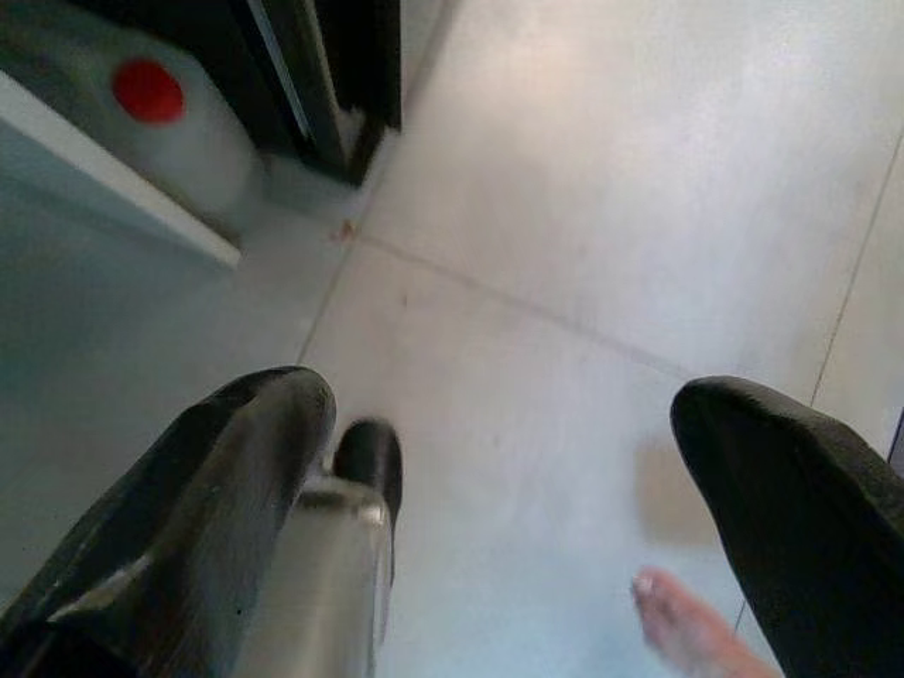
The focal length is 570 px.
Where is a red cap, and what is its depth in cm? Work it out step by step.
Pixel: (156, 108)
Edge pixels: (129, 113), (170, 72)
Apparent span = √((170 - 129)² + (113 - 72)²) = 58 px
Actual span ≈ 4.2 cm
Depth = focal length · actual span / apparent span = 570 · 4.2 / 58 = 41.3 cm
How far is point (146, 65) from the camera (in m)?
0.396
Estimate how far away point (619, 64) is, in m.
0.670
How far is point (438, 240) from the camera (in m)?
0.642
